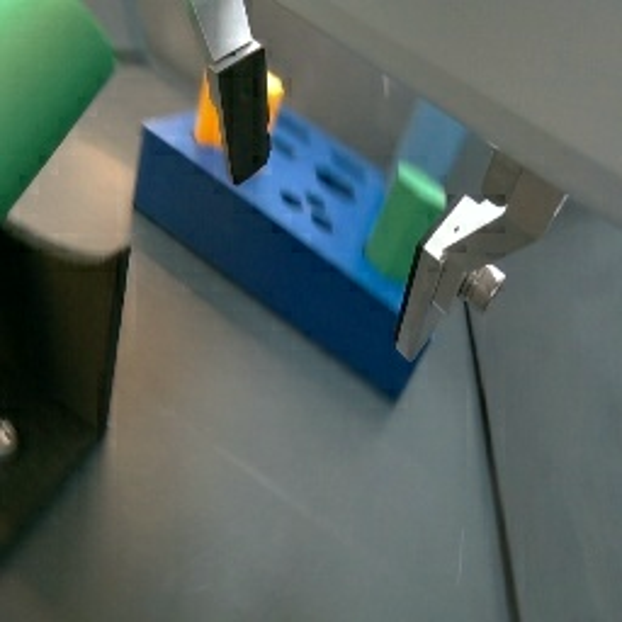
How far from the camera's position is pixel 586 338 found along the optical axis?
30.4 cm

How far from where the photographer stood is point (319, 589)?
0.543 feet

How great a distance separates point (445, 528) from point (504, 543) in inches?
1.54

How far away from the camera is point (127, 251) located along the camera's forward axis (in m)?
0.131

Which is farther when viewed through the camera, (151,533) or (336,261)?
(336,261)

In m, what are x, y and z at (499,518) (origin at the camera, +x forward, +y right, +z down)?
(0.236, 0.123, 0.098)

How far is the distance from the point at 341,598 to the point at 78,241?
0.720 feet

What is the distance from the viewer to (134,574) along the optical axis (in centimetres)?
14.1

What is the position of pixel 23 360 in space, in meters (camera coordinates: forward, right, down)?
(0.161, -0.121, 0.016)

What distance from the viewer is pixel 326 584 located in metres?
0.169

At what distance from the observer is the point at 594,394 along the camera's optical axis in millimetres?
264

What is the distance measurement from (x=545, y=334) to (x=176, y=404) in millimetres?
312

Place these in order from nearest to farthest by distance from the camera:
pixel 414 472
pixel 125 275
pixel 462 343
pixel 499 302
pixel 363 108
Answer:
pixel 125 275 < pixel 414 472 < pixel 462 343 < pixel 499 302 < pixel 363 108

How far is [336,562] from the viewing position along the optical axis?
0.580 ft

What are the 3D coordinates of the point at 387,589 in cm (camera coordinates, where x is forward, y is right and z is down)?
(17.9, 4.0, 9.9)

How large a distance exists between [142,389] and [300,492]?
89mm

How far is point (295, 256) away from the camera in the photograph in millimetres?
259

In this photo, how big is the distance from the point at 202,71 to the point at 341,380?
419 millimetres

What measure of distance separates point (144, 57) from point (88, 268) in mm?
491

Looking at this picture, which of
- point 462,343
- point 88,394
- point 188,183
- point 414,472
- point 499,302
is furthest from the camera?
point 499,302

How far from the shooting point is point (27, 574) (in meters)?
0.129

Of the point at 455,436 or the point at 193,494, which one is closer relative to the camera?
the point at 193,494
